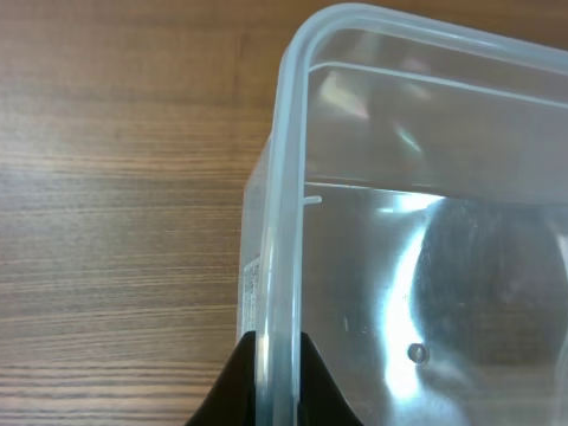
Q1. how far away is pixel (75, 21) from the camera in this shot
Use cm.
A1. Depth: 24.7 centimeters.

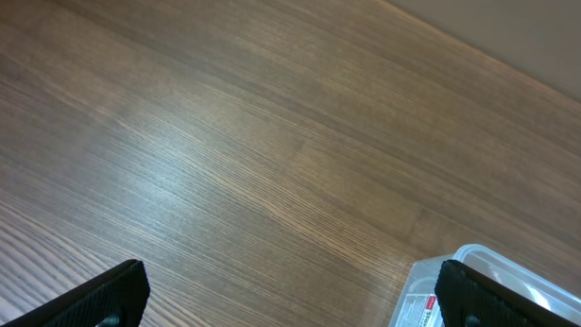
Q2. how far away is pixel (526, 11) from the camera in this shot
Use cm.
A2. Depth: 40.0 centimeters.

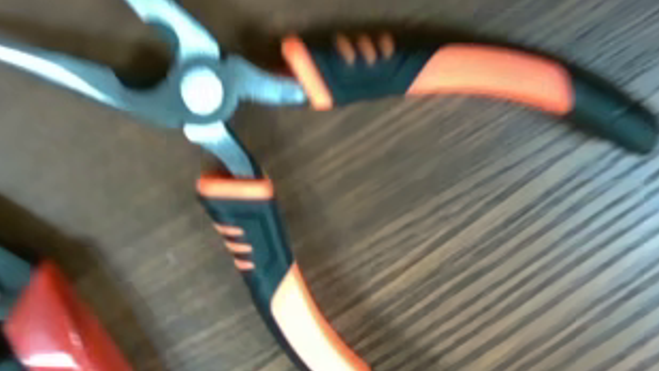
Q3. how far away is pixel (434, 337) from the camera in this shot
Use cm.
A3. Depth: 18.9 centimeters.

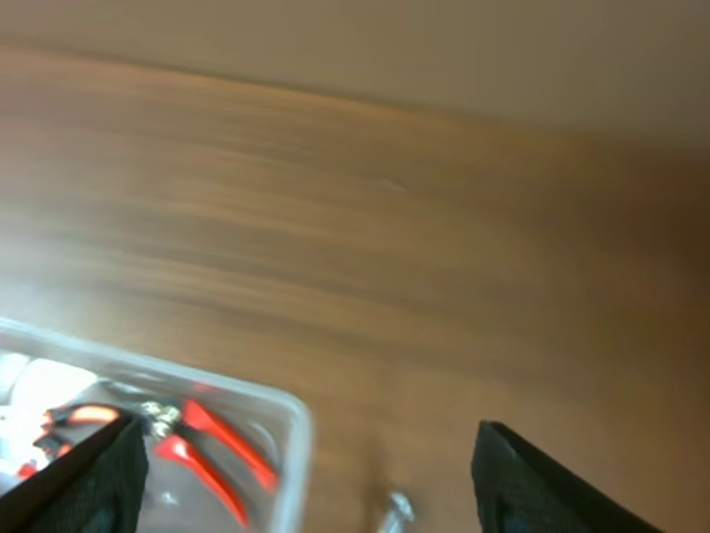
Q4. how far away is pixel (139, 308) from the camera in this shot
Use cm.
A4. Depth: 42.8 centimeters.

